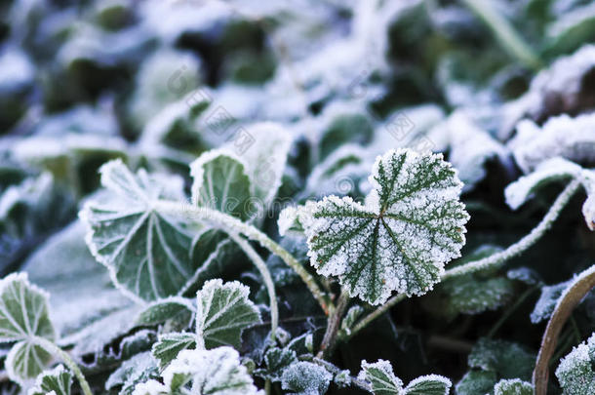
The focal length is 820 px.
[request] the depth at the surface at (491, 154), in millimeters?
[reply] About 185 millimetres from the camera.
[request] Find the distance between the brown stem near (334, 326) and the camera. Use millimeters.
[reply] It's about 157 millimetres away.
[request] What distance is the plant stem near (494, 257) from the camera at, in millimeters?
[reply] That's 162 millimetres.
[request] distance camera the surface at (119, 224)
Use millimeters.
[reply] Depth: 169 millimetres.
[request] Can you tell how far the surface at (579, 133) is from the camera, in millimeters?
[reply] Its depth is about 179 millimetres.
[request] Kindly provide the distance between the surface at (491, 154) and the plant stem near (494, 257). Use millimeters.
[reply] Best guess: 33 millimetres.
[request] How far does the surface at (179, 225) lie from the point of view of this shot, in millimeters?
[reply] 179 millimetres from the camera.
[request] What distance separates the brown stem near (334, 326) from the surface at (119, 224), in millimeters?
[reply] approx 49 millimetres
